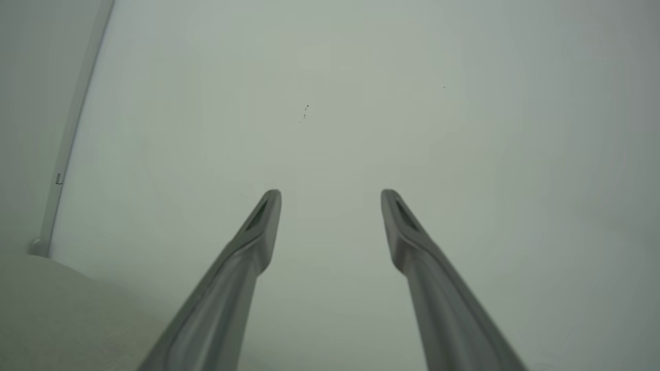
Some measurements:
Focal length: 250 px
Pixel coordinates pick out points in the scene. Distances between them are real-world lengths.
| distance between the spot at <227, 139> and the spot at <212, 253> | 305 millimetres |
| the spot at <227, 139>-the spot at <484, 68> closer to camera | the spot at <484, 68> |
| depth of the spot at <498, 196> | 522 millimetres |
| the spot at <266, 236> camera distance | 88 millimetres |
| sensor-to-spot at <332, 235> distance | 592 millimetres |
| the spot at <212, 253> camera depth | 657 millimetres |
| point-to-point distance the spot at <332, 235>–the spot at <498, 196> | 368 millimetres |
